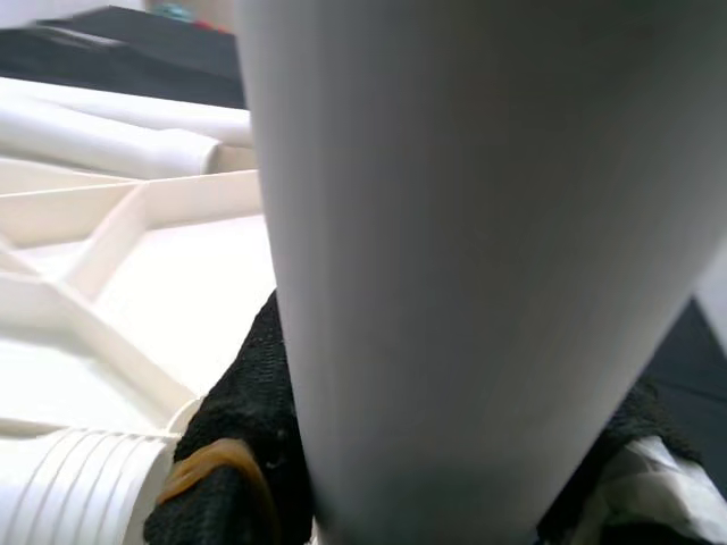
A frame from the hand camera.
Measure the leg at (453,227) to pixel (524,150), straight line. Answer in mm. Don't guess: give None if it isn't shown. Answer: 8
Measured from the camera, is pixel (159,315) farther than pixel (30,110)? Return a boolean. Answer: False
